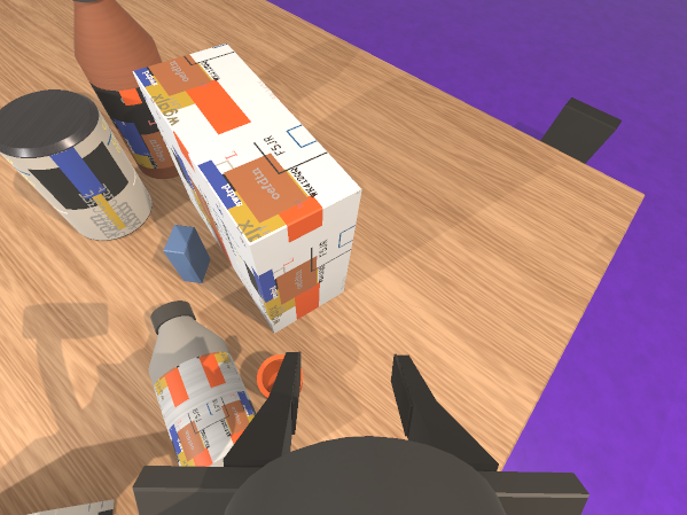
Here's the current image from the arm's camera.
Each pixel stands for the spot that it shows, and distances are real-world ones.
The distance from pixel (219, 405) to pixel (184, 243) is 0.13 metres.
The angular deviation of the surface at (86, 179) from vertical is 0 deg.
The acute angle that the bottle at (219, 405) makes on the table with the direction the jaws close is 59 deg.
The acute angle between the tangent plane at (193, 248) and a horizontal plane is 89 deg.
